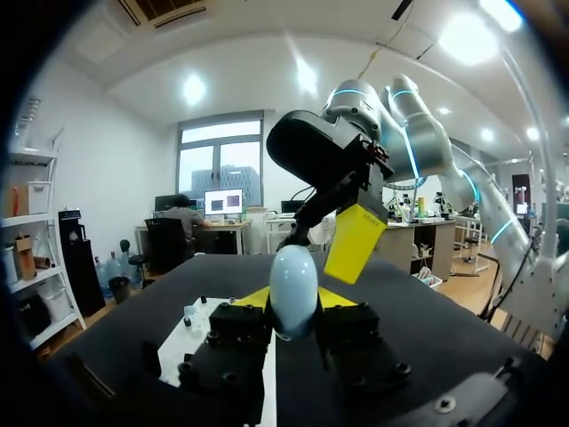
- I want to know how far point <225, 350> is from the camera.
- 0.061 m, roughly.
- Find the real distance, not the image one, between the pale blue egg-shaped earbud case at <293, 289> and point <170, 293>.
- About 0.391 m apart.
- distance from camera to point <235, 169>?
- Maybe 2.813 m.
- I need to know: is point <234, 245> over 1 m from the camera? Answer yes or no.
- yes
